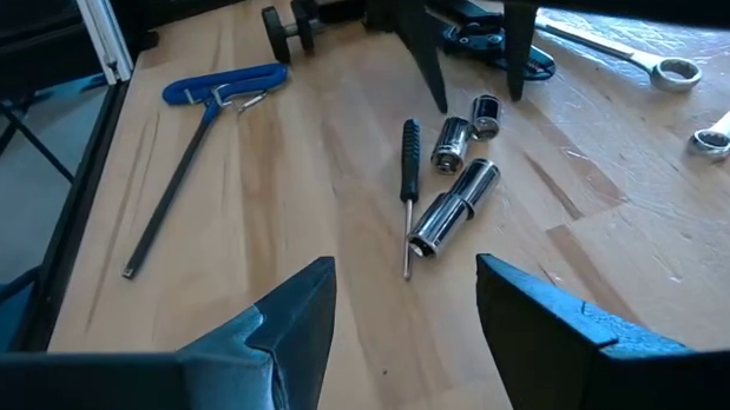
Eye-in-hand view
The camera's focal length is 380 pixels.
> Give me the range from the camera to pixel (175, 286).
The camera is 18.7 cm from pixel (175, 286).
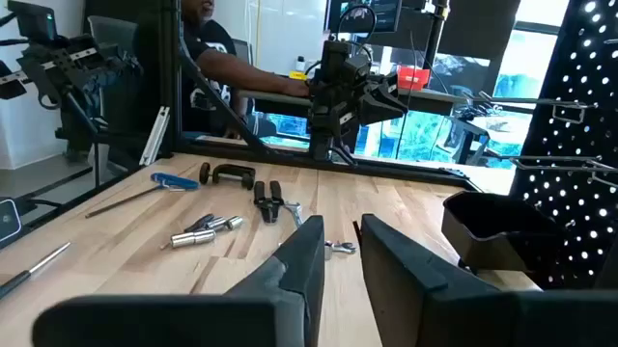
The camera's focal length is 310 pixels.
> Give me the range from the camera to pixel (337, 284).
The camera is 37.4 cm from pixel (337, 284).
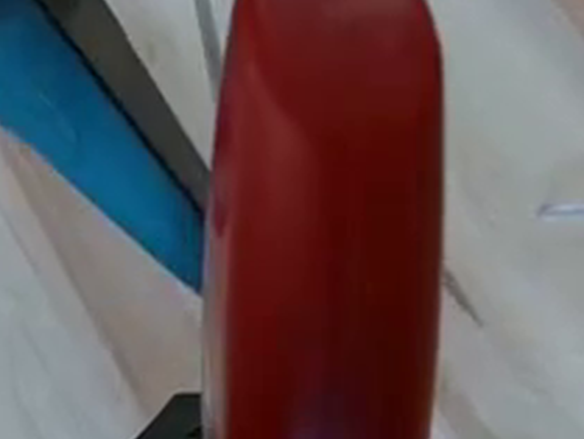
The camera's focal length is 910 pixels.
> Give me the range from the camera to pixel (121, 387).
The camera is 27.6 cm from pixel (121, 387).
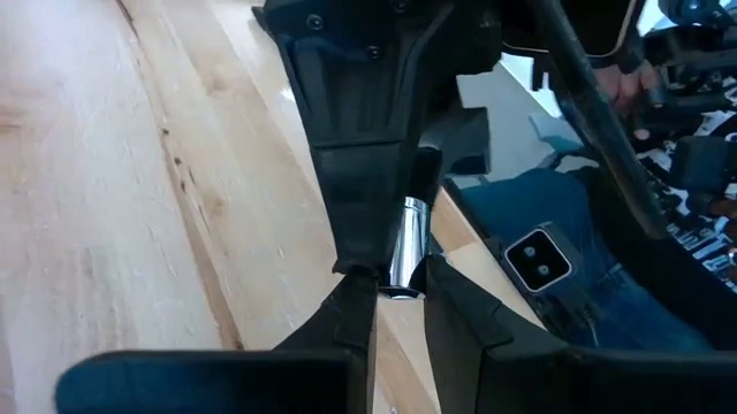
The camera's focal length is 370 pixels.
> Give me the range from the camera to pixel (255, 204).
The camera is 25.4 cm from pixel (255, 204).
